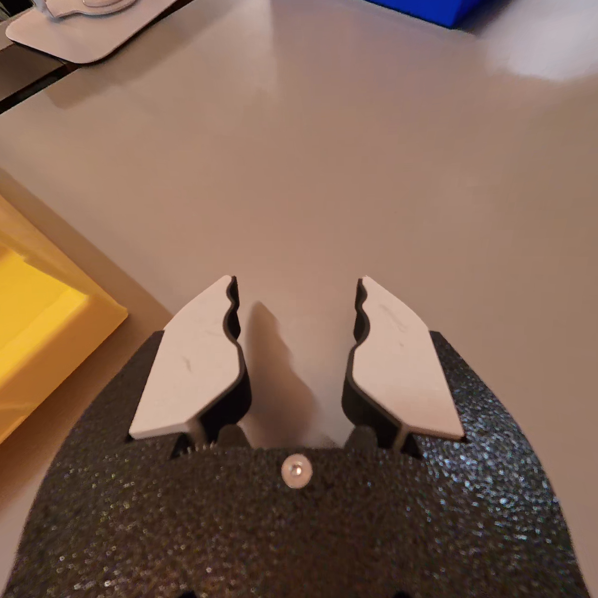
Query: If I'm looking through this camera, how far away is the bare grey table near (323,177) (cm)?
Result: Depth: 20.1 centimetres.
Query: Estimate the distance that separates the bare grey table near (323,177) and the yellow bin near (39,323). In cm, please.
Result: About 19.7 centimetres.
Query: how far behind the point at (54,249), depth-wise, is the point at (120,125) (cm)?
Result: Around 6.9 centimetres, I think.
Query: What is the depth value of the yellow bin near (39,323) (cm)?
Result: Somewhere near 11.6 centimetres.
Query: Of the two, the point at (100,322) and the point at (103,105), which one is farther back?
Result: Looks like the point at (103,105).
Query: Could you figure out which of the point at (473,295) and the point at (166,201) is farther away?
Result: My answer is the point at (166,201).
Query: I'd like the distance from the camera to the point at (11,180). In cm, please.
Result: I'd say 22.2 centimetres.
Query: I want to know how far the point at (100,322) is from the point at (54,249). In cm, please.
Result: Around 8.1 centimetres, point to point.
